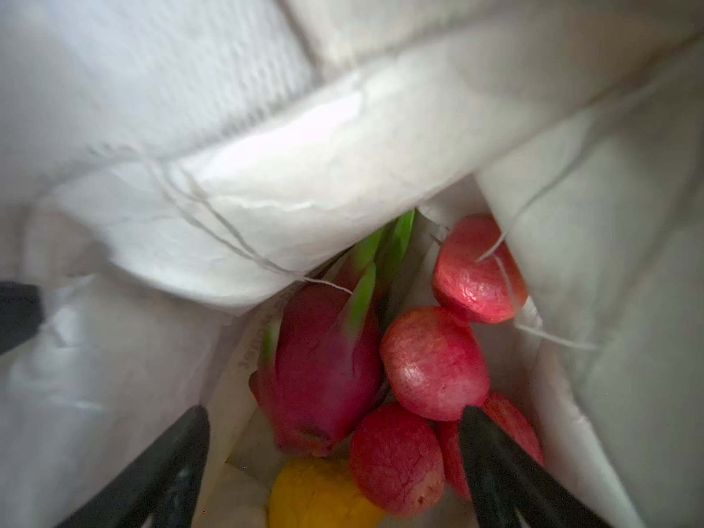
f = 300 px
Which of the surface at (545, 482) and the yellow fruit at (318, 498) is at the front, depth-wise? the surface at (545, 482)
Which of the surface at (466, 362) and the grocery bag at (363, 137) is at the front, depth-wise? the grocery bag at (363, 137)
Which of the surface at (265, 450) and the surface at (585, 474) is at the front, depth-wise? the surface at (585, 474)
